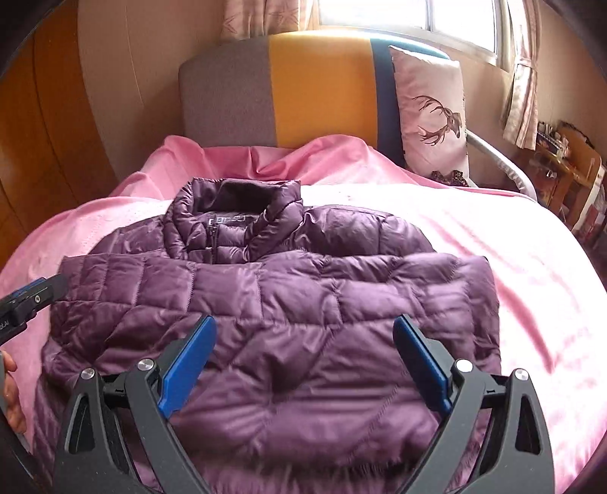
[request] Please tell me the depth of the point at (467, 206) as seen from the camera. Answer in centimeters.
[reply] approx. 27.3 cm
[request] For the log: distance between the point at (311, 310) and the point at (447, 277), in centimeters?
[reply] approx. 11.2 cm
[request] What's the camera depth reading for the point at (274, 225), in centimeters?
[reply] approx. 21.8 cm
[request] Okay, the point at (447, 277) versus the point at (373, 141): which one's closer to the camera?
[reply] the point at (447, 277)
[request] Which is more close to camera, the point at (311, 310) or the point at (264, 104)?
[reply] the point at (311, 310)
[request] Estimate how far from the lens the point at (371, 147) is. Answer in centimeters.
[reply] approx. 71.9 cm
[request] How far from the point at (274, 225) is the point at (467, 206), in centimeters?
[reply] approx. 27.5 cm
